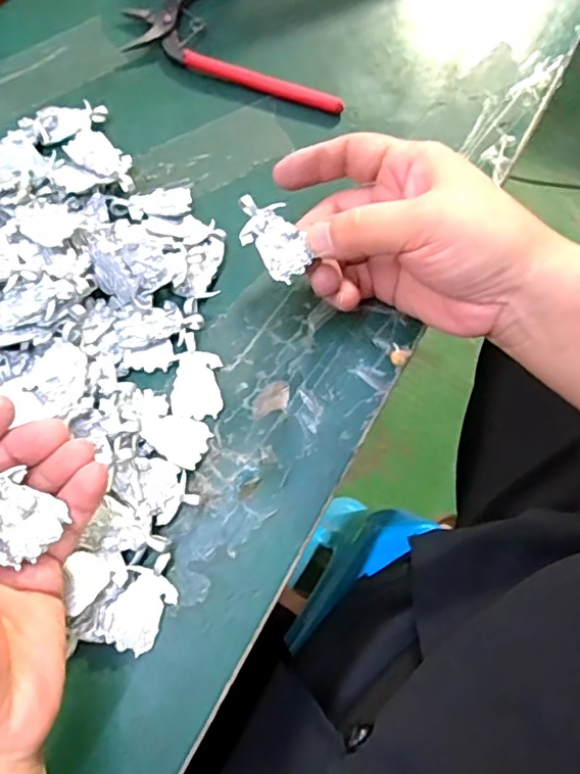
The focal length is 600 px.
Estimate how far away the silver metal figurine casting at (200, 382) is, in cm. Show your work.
Edges: (197, 351), (197, 421)
Real size ≈ 3.5 cm
Apparent size = 421 − 351 = 70 px
Depth = focal length × real size / apparent size = 600 × 3.5 / 70 = 30.0 cm
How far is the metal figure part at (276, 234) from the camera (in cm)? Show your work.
Edges: (241, 197), (292, 281)
Real size ≈ 4.5 cm
Apparent size = √((292 − 241)² + (281 − 197)²) = 98 px
Depth = focal length × real size / apparent size = 600 × 4.5 / 98 = 27.6 cm
